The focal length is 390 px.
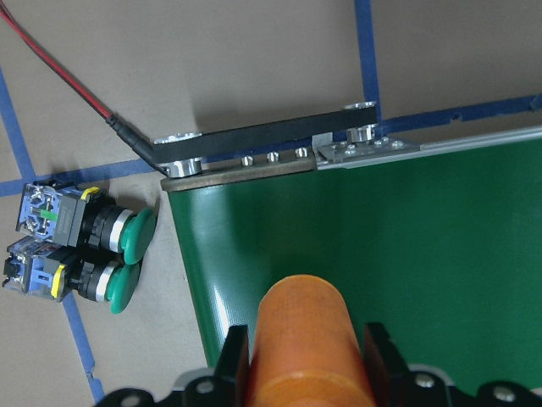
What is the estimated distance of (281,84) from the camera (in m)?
0.26

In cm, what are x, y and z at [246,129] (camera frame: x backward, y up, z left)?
(-20.3, 3.8, 1.5)

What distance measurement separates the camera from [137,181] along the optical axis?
27.4 centimetres

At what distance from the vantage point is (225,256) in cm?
21.0

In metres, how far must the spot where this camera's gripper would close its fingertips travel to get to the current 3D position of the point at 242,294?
0.06

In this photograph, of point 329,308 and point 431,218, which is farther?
point 431,218

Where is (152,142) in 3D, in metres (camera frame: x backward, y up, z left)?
(-0.266, 0.041, 0.083)

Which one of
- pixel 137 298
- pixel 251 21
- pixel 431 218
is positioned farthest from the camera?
pixel 137 298

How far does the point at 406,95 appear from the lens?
25.9 cm

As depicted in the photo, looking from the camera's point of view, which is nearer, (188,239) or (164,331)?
(188,239)

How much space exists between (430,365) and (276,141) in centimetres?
15.7

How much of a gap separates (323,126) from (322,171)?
0.100 feet

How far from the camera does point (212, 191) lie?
200 millimetres

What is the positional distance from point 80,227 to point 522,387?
0.793ft

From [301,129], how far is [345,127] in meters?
0.03

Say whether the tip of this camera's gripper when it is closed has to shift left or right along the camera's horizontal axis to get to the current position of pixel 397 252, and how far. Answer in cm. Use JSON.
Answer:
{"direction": "right", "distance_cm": 5.4}

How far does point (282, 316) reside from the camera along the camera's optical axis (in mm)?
154

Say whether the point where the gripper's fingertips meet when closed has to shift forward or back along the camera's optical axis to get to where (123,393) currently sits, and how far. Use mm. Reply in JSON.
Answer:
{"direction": "back", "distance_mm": 56}

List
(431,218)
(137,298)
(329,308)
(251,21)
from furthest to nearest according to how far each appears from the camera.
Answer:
(137,298), (251,21), (431,218), (329,308)

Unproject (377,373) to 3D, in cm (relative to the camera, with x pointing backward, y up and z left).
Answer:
(-13.1, -5.7, -3.4)

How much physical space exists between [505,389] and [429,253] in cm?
11.4

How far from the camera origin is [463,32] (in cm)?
24.9

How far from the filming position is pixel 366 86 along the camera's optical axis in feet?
0.84

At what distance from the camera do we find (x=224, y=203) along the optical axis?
0.20 meters

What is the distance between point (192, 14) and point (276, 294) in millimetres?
181

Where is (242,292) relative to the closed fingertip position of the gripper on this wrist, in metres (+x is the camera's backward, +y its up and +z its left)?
(-0.055, 0.009, 0.029)

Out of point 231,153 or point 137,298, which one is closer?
point 231,153
